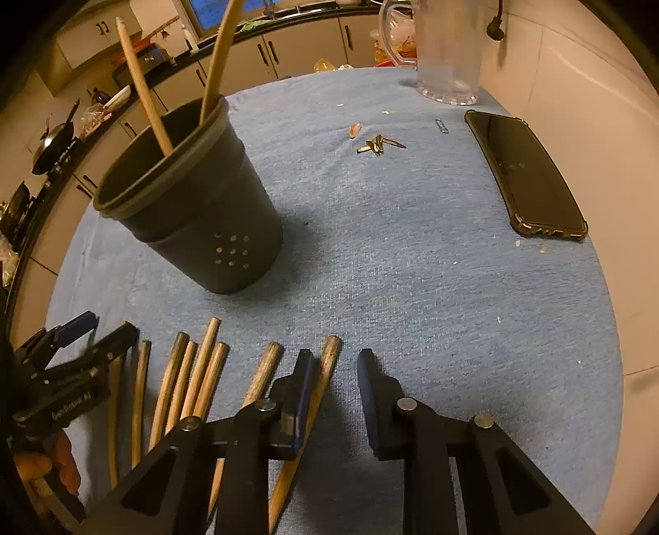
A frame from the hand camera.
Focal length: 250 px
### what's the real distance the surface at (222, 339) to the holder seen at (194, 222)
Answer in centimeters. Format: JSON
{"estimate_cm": 7.8}

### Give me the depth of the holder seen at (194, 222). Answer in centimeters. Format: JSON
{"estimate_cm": 9.6}

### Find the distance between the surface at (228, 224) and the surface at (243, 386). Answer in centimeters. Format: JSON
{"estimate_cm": 9.0}

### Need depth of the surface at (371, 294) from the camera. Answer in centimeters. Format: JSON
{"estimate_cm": 14.2}

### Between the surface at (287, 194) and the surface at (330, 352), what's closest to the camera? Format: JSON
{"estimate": "surface at (330, 352)"}

